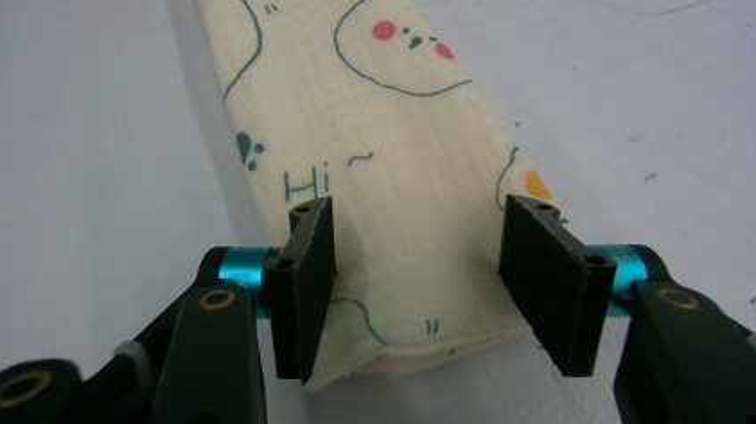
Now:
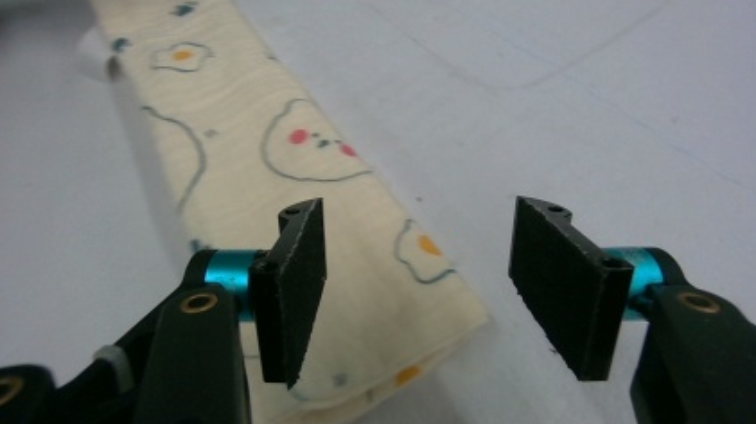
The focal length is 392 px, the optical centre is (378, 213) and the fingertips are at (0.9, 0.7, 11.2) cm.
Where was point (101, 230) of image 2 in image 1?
[125, 102]
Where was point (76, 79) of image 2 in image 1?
out of view
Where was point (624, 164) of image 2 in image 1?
out of view
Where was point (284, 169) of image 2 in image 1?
[363, 68]
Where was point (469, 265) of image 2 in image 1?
[575, 211]
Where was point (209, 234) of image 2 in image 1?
[261, 130]
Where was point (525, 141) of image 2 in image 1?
[653, 76]
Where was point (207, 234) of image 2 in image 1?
[259, 130]
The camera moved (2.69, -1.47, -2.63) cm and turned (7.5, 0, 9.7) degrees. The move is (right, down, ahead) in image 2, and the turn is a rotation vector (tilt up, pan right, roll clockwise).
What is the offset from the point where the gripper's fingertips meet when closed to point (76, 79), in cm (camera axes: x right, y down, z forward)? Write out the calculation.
Match in image 1: out of view, so can't triangulate
Estimated depth ≈ 24.6 cm
Right of the camera ≈ -19.2 cm
Down from the camera ≈ -8.5 cm
From the fingertips = (right, down, depth) − fingertips = (-19.2, -8.5, 24.6) − (0.9, 0.7, 11.2) = (-20.1, -9.2, 13.4) cm
Between the fingers? no
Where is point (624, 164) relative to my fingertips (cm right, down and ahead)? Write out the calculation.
Match in image 1: out of view, so can't triangulate
Estimated depth ≈ 16.1 cm
Right of the camera = (x − centre x) × depth ÷ focal length = (624 − 378) × 16.1 ÷ 392 = 10.1 cm
Down from the camera = (y − centre y) × depth ÷ focal length = (164 − 213) × 16.1 ÷ 392 = -2.0 cm
From the fingertips = (right, down, depth) − fingertips = (10.1, -2.0, 16.1) − (0.9, 0.7, 11.2) = (9.2, -2.7, 4.9) cm
Between the fingers? no
